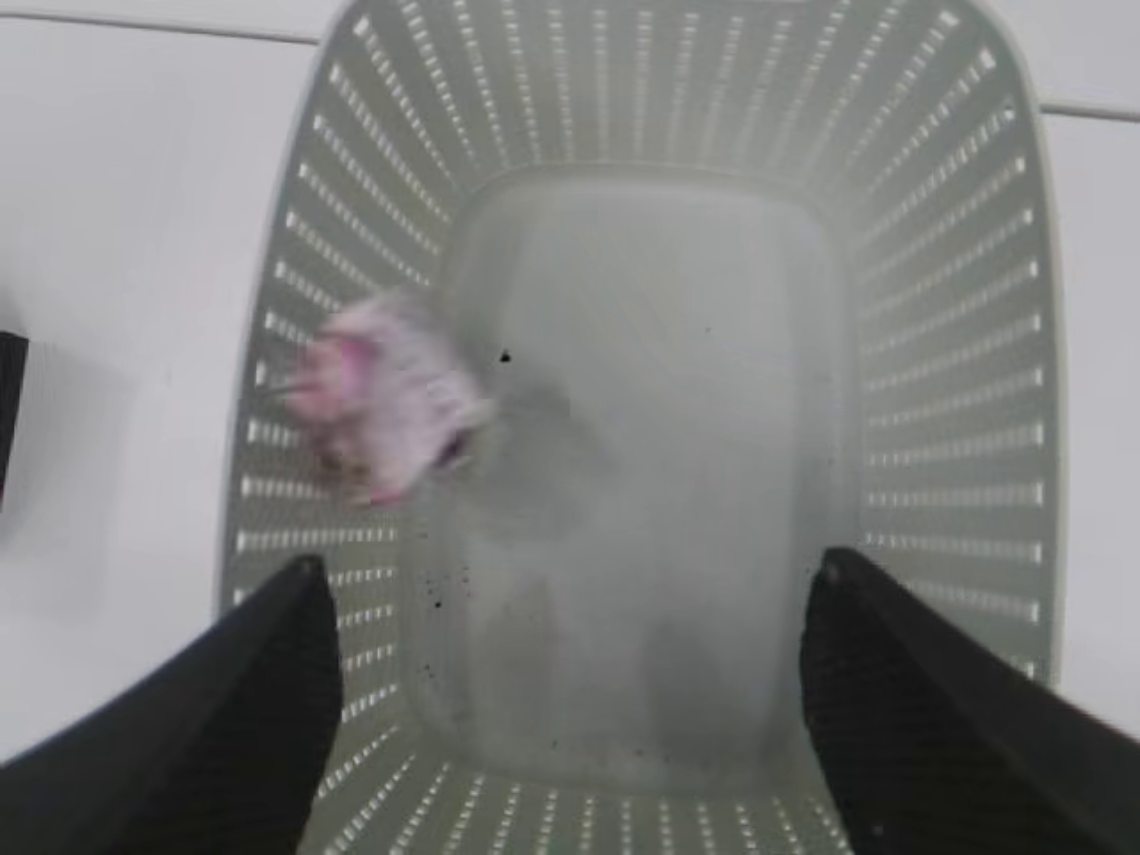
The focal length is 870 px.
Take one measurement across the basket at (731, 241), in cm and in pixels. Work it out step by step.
True size ≈ 16.0 cm
Edge pixels: (236, 427), (1057, 427)
Size in the image = 1057 − 236 = 821 px
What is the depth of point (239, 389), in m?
0.17
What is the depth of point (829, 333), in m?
0.26
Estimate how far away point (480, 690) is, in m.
0.25
